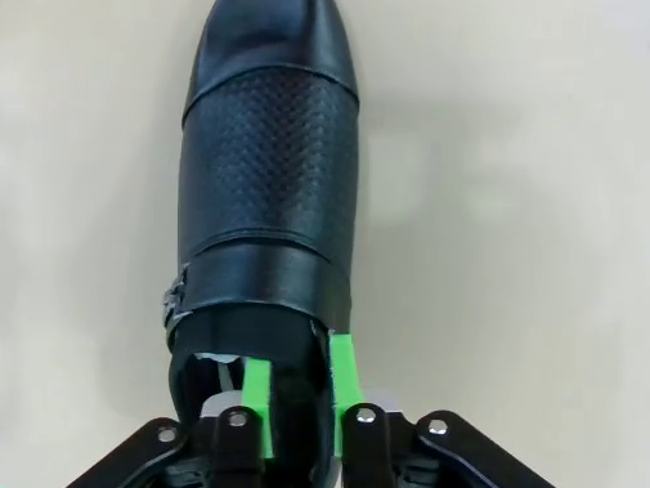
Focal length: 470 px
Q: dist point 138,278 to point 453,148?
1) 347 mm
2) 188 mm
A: 2)
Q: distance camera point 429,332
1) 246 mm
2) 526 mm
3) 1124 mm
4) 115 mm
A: 1)
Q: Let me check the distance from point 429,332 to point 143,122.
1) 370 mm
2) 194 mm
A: 2)
